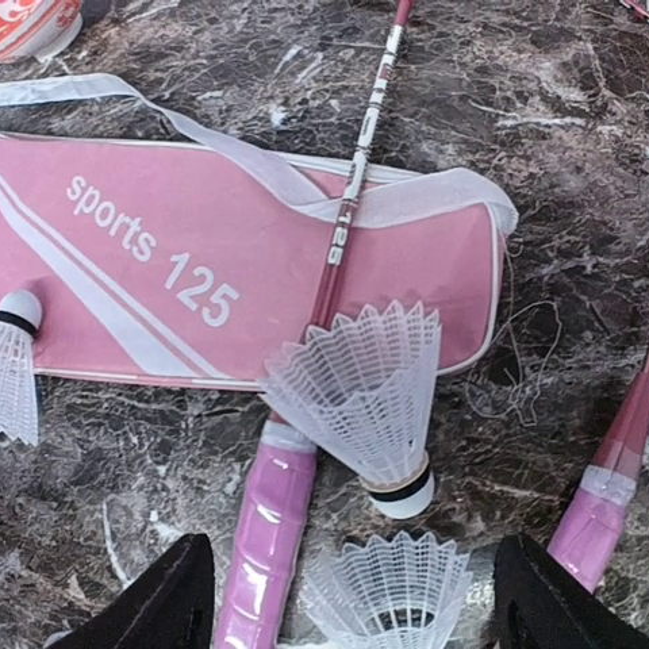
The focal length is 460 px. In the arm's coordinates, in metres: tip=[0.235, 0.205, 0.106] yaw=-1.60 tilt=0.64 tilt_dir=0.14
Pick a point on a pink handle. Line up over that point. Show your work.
Pink handle: pixel (279, 483)
Going straight down, the gripper lands at: (377, 501)
Error right in the picture ≈ -0.037 m
Error up in the picture ≈ 0.005 m
Picture right, in the arm's axes = (cos(yaw), sin(yaw)) = (cos(-1.60), sin(-1.60)) = (-0.029, -1.000)
Picture up, in the arm's axes = (-sin(yaw), cos(yaw)) = (1.000, -0.029)
Move = error right · picture right + error up · picture up = -0.037 · (-0.029, -1.000) + 0.005 · (1.000, -0.029) = (0.006, 0.037) m
New position = tip + move = (0.235, 0.205) + (0.006, 0.037) = (0.241, 0.242) m
Distance to move = √(0.006² + 0.037²) = 0.037 m
Lined up before moving (within 0.02 m)? 0.037 ≥ 0.02, so no
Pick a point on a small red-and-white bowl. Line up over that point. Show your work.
Small red-and-white bowl: pixel (8, 39)
Going straight down, the gripper lands at: (377, 501)
Error right in the picture ≈ -0.235 m
Error up in the picture ≈ 0.257 m
Picture right, in the arm's axes = (cos(yaw), sin(yaw)) = (cos(-1.60), sin(-1.60)) = (-0.029, -1.000)
Picture up, in the arm's axes = (-sin(yaw), cos(yaw)) = (1.000, -0.029)
Move = error right · picture right + error up · picture up = -0.235 · (-0.029, -1.000) + 0.257 · (1.000, -0.029) = (0.264, 0.228) m
New position = tip + move = (0.235, 0.205) + (0.264, 0.228) = (0.499, 0.433) m
Distance to move = √(0.264² + 0.228²) = 0.349 m
Lined up before moving (within 0.02 m)? 0.349 ≥ 0.02, so no
